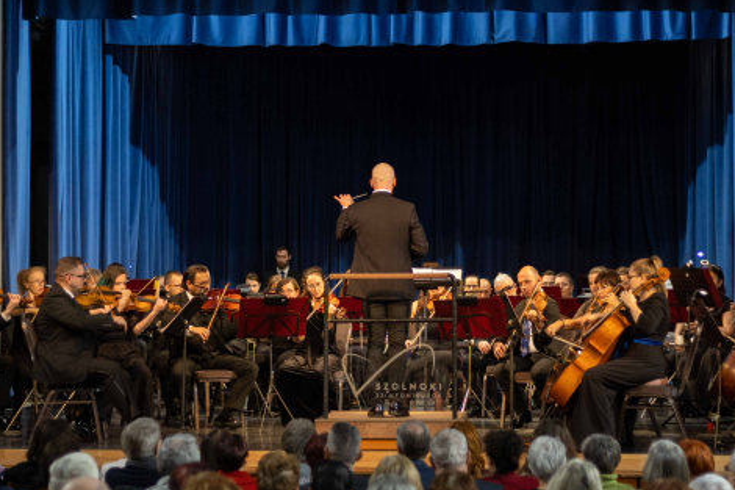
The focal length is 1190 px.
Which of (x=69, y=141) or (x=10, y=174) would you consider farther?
(x=69, y=141)

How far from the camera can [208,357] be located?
31.1 ft

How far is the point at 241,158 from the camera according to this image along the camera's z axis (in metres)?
16.8

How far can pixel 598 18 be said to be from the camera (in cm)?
1225

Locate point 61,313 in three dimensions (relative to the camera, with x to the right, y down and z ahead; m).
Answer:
(-2.06, 0.46, 8.02)

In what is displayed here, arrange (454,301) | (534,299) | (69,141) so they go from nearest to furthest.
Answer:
1. (454,301)
2. (534,299)
3. (69,141)

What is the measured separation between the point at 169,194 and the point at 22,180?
5.31 metres

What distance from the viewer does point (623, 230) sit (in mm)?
16217

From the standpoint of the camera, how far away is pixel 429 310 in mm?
10691

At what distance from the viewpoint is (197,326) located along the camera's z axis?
31.5 feet

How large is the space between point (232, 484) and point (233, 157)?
13707 mm

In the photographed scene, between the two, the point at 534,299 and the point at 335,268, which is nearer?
the point at 534,299

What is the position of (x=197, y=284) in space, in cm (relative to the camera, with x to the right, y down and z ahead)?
(-129, 30, 906)

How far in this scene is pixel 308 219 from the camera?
16897 millimetres

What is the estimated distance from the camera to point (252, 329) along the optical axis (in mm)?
9110

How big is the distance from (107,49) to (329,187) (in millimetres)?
3780

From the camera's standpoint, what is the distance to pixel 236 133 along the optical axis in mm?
16775

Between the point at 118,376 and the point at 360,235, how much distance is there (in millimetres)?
2045

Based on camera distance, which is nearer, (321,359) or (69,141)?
(321,359)

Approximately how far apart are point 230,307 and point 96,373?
5.06 ft

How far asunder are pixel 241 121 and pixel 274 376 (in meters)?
7.74

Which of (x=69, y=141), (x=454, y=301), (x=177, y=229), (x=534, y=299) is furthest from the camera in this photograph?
(x=177, y=229)

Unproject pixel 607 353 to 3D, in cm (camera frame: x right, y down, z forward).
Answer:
(158, 71, 789)
